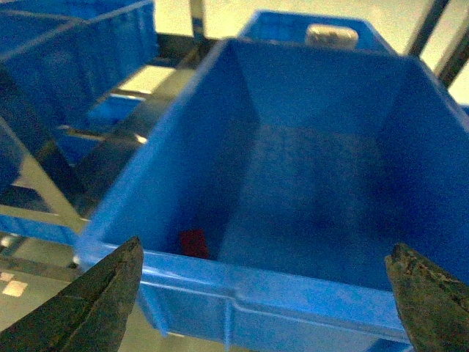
the red block at (x=194, y=242) lateral side vs the fingertips: Left.
fingertip approach offset of the red block at (x=194, y=242): 20 cm.
